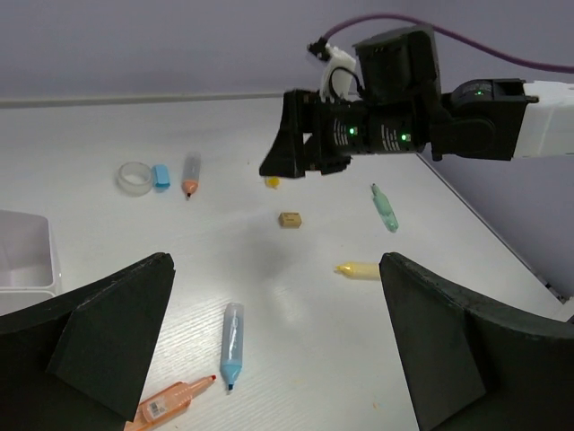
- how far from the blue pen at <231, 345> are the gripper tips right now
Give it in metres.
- Approximately 0.298 m.
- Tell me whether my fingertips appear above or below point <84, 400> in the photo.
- The fingertips appear above point <84, 400> in the photo.
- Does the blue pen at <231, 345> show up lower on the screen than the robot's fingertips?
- Yes.
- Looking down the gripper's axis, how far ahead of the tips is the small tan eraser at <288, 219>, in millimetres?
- It's 277 mm.
